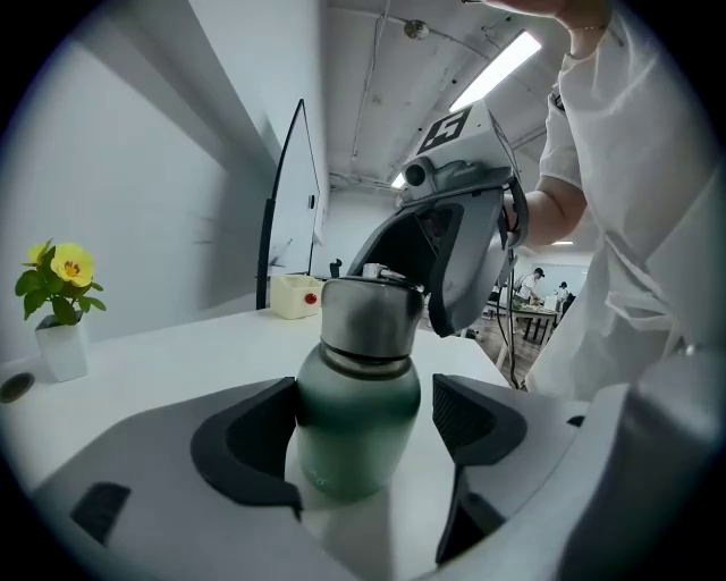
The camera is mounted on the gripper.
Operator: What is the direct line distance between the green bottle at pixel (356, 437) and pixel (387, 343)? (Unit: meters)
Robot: Approximately 0.056 meters.
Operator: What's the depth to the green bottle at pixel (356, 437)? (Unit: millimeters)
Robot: The camera is 76 millimeters from the green bottle at pixel (356, 437).
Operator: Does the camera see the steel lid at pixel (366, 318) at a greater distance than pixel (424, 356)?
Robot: no
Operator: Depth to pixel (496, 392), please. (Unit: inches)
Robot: 2.5 inches or so.
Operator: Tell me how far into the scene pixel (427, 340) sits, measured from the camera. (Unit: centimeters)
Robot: Roughly 40.9 centimeters.
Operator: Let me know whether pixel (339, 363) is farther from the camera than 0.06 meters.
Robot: yes
